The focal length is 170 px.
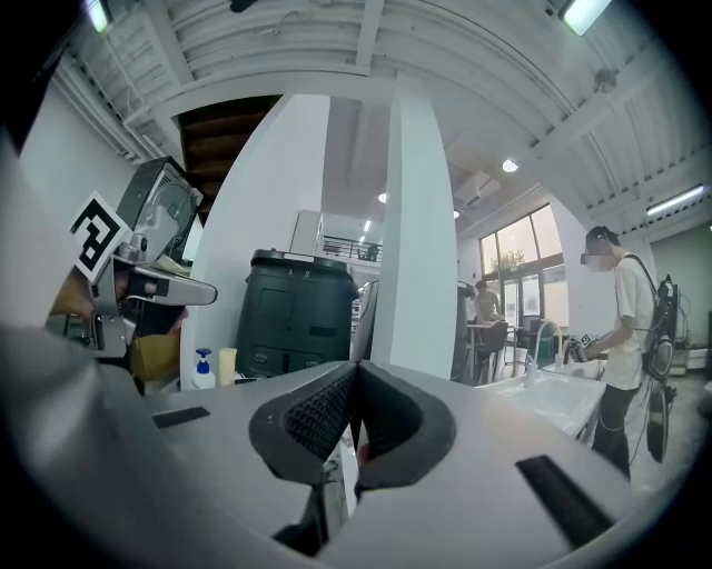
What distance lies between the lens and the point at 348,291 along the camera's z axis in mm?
836

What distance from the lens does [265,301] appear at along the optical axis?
700 millimetres

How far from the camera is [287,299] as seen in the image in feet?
2.35

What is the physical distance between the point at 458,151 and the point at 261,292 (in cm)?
553.3

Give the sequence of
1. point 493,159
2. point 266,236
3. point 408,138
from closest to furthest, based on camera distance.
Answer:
point 408,138, point 266,236, point 493,159

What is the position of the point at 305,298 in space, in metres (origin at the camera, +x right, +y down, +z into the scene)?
(-0.234, 0.081, 0.736)

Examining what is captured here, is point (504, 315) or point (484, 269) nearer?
point (504, 315)

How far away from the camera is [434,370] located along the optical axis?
1.447 feet

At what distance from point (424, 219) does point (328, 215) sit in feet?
18.53

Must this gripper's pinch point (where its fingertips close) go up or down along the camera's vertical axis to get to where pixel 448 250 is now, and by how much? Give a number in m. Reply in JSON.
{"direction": "up", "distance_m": 0.151}

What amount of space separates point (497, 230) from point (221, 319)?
23.491 ft

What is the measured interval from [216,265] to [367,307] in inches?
35.41

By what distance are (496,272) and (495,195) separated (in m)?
2.55

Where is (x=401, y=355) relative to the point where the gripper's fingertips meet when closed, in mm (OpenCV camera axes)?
(128, 154, 329)

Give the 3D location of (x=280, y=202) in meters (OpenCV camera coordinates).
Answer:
(-0.676, -0.688, 1.337)

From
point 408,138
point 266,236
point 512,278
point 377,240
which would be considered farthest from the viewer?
point 377,240

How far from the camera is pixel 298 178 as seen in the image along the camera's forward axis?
5.450ft

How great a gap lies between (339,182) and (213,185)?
3.69 meters

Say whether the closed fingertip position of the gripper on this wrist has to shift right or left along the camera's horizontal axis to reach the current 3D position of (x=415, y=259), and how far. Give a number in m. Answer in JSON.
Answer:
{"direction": "right", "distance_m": 0.181}

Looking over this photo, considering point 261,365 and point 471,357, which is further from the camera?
point 471,357

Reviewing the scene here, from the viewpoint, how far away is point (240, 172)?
698 mm

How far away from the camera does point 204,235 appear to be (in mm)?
619

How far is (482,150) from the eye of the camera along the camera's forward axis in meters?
3.19

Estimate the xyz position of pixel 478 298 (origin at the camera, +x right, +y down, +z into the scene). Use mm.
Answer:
(3893, 578, 4701)

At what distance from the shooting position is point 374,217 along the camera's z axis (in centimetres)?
566.1

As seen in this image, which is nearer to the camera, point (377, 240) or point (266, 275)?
point (266, 275)

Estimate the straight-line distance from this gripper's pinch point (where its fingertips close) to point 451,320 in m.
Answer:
0.48
